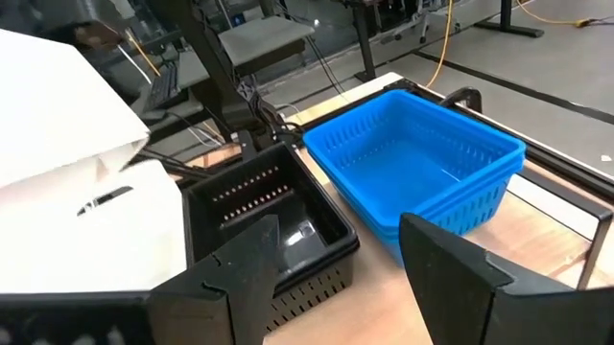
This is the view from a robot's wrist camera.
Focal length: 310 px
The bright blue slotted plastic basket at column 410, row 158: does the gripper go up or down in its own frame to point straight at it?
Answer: Down
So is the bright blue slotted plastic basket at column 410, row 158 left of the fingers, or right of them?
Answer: right
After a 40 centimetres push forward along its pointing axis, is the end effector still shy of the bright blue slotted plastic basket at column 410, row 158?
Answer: No
